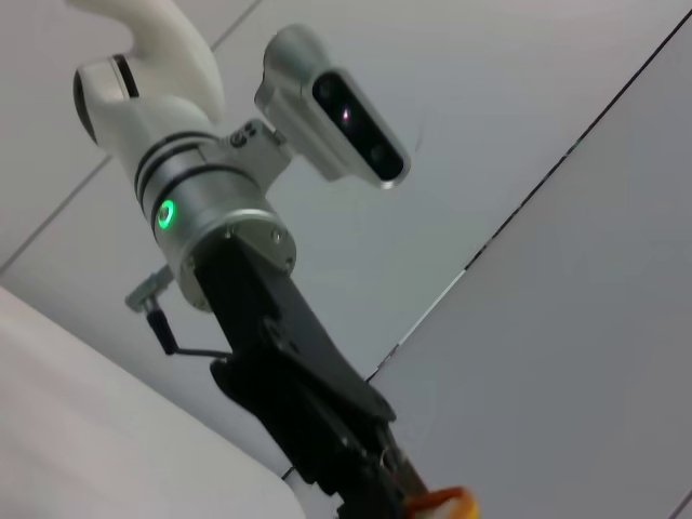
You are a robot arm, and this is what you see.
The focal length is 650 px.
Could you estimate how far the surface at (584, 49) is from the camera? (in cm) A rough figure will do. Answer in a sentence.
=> I'd say 85cm.
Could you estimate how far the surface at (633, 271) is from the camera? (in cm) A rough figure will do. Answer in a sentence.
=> I'd say 70cm.
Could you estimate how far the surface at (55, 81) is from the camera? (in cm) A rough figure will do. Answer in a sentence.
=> I'd say 66cm.
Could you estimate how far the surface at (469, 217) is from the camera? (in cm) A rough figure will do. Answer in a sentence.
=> I'd say 87cm.
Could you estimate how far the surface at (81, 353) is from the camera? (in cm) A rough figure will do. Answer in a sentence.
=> I'd say 69cm.
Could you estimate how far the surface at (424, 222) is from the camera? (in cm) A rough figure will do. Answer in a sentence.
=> I'd say 86cm.
